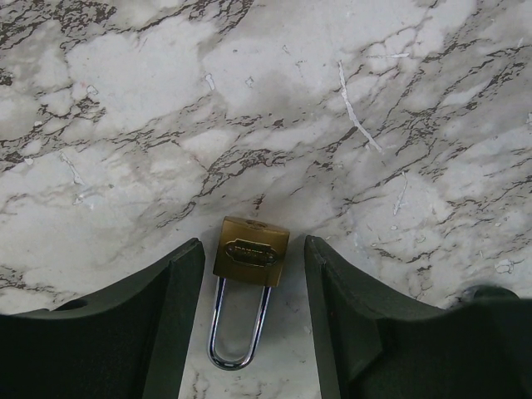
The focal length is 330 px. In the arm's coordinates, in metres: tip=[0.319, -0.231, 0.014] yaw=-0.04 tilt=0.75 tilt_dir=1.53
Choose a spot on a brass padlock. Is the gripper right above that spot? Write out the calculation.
Brass padlock: pixel (252, 245)
Spot straight below the gripper: (253, 244)
Gap right in the picture ≈ 0.000 m
Gap up in the picture ≈ 0.002 m
Picture right, in the arm's axes = (cos(yaw), sin(yaw)) = (cos(-0.04), sin(-0.04)) = (0.999, -0.040)
Picture up, in the arm's axes = (-sin(yaw), cos(yaw)) = (0.040, 0.999)
Move = gap right · picture right + gap up · picture up = 0.000 · (0.999, -0.040) + 0.002 · (0.040, 0.999) = (0.000, 0.002) m
Target = tip + move = (0.319, -0.231) + (0.000, 0.002) = (0.319, -0.229) m
Length of the move = √(0.000² + 0.002²) = 0.002 m
Lined up (within 0.02 m)? 0.002 < 0.02, so yes
